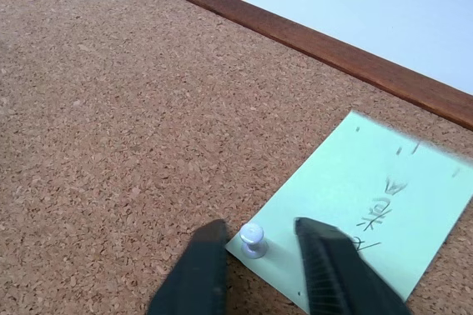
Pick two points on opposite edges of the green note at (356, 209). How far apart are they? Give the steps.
Actual size ~ 5.1 cm
Edge pixels: (300, 167), (428, 264)
Apparent size = sqrt((428 - 300)**2 + (264 - 167)**2) = 161 px
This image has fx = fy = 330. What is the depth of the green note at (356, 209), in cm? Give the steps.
Depth = focal length * actual size / apparent size = 330 * 5.1 / 161 = 10.5 cm
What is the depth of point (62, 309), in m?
0.095
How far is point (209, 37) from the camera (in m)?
0.174
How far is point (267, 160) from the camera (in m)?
0.124
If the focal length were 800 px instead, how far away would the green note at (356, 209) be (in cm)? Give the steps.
Depth = focal length * actual size / apparent size = 800 * 5.1 / 161 = 25.3 cm
